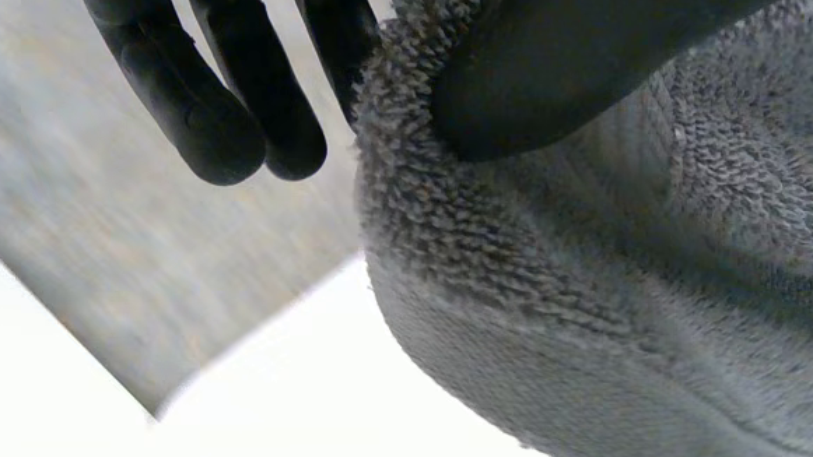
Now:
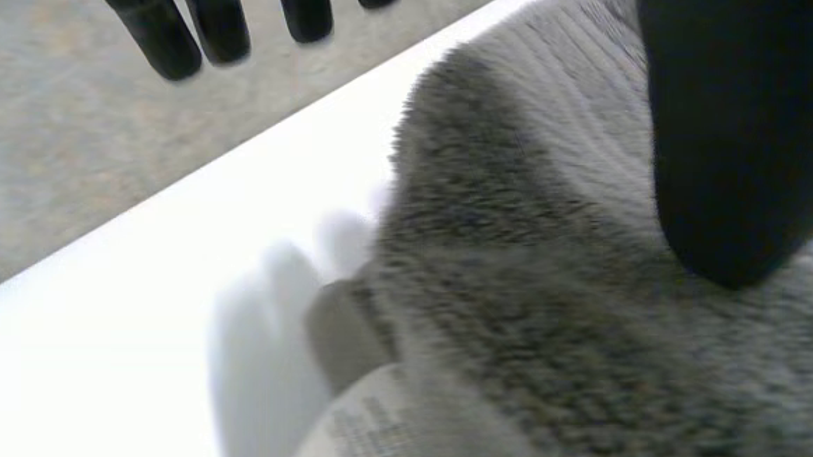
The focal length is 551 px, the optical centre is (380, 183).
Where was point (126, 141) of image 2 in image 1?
[291, 258]
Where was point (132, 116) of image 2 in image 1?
[293, 241]
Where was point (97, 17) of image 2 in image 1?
[268, 181]
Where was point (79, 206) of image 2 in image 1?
[264, 303]
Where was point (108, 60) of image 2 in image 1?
[277, 207]
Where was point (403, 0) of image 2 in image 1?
hidden
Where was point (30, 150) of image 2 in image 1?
[233, 271]
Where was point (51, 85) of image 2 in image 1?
[243, 228]
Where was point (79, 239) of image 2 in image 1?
[266, 326]
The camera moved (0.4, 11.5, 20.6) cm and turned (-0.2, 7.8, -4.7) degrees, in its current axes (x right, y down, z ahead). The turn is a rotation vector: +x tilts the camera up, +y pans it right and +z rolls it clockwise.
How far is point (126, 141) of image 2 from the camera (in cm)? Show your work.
Match in image 1: (291, 258)
Lens distortion: small
Without the rotation = (291, 258) rotated by (0.2, -7.8, 4.7) degrees = (206, 248)
Disparity in y = 248 − 141 = 107 px
Pixels from centre = 248 − 183 = 65 px
Depth = (focal length × move down − pixels from centre × move ahead) ÷ disparity = (551 × 11.5 − 65 × 20.6) ÷ 107 = (6336.5 − 1339) ÷ 107 = 4997.5 ÷ 107 = 46.7 cm
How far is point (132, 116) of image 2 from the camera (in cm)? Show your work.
Match in image 1: (293, 241)
Lens distortion: small
Without the rotation = (293, 241) rotated by (0.2, -7.8, 4.7) degrees = (209, 230)
Disparity in y = 230 − 116 = 114 px
Pixels from centre = 230 − 183 = 47 px
Depth = (focal length × move down − pixels from centre × move ahead) ÷ disparity = (551 × 11.5 − 47 × 20.6) ÷ 114 = (6336.5 − 968.2) ÷ 114 = 5368.3 ÷ 114 = 47.1 cm
